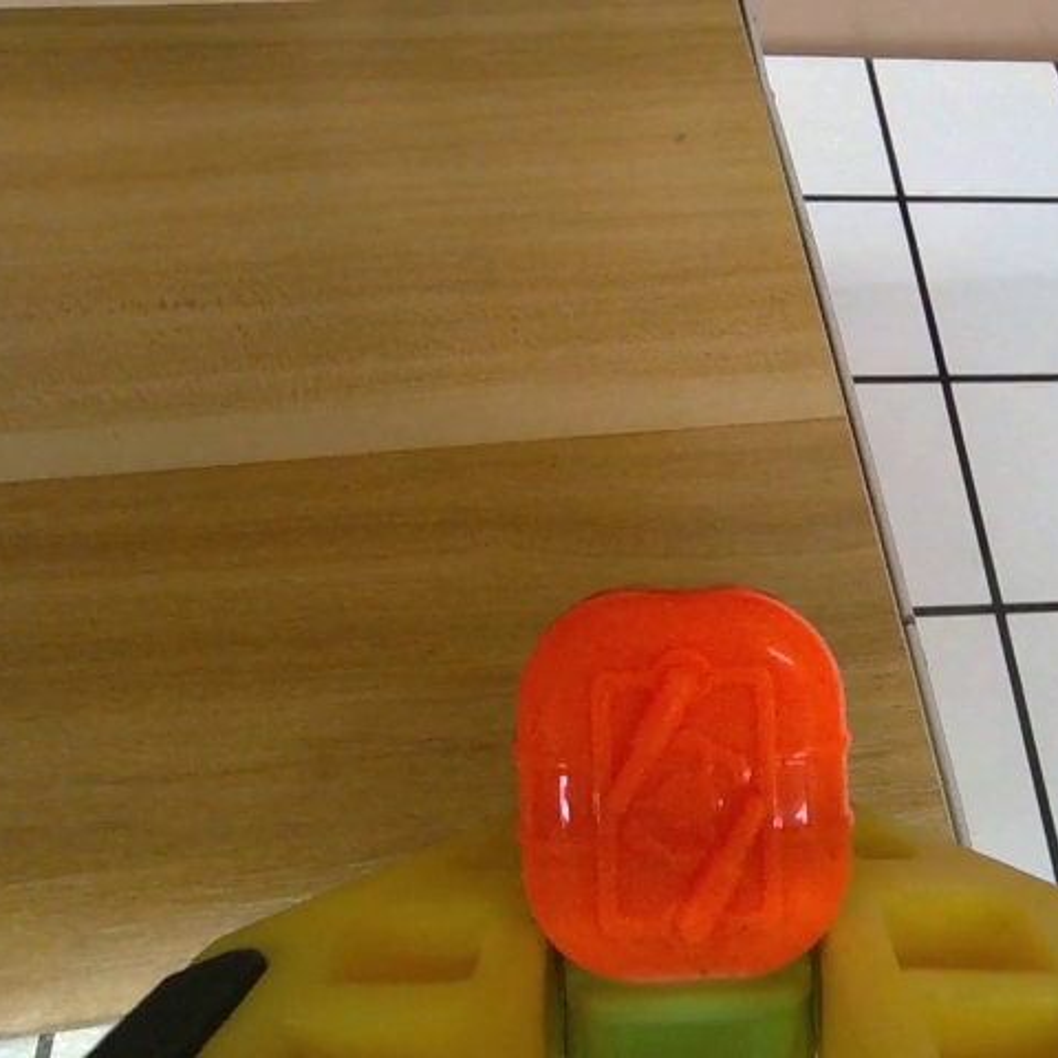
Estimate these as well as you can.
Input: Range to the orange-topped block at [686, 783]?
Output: 2.6 in
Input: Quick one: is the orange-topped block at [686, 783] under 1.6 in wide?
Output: yep
